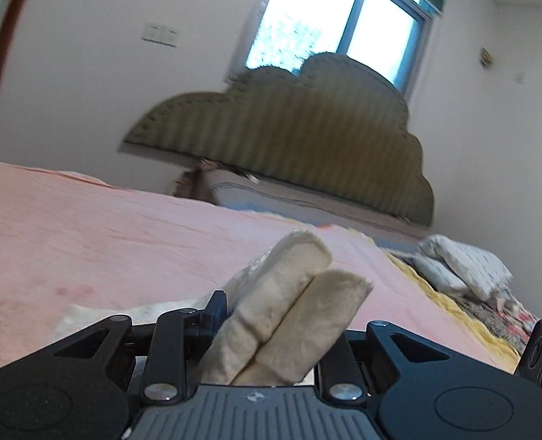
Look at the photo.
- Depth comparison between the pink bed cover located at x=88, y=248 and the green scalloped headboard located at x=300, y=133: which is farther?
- the green scalloped headboard
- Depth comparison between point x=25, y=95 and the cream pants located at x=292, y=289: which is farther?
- point x=25, y=95
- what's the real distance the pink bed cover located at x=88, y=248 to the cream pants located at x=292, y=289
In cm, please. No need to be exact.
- approx. 45 cm
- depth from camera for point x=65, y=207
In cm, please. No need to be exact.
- approx. 50 cm
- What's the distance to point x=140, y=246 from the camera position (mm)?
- approx. 495 mm
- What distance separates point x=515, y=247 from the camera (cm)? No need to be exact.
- approx. 153 cm
